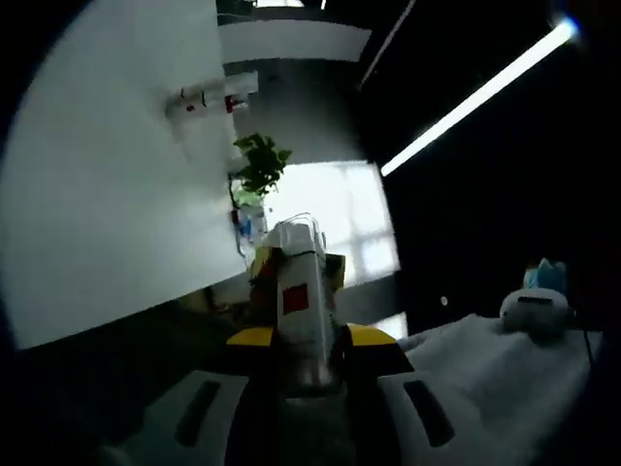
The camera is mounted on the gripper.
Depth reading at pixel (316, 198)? about 271.4 centimeters
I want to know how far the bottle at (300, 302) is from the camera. about 10.0 centimeters
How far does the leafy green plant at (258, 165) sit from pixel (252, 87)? about 87.2 centimeters
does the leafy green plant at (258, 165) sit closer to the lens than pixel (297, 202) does yes
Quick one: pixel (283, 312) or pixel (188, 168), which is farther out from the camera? pixel (188, 168)
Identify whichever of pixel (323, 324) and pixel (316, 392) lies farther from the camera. pixel (323, 324)
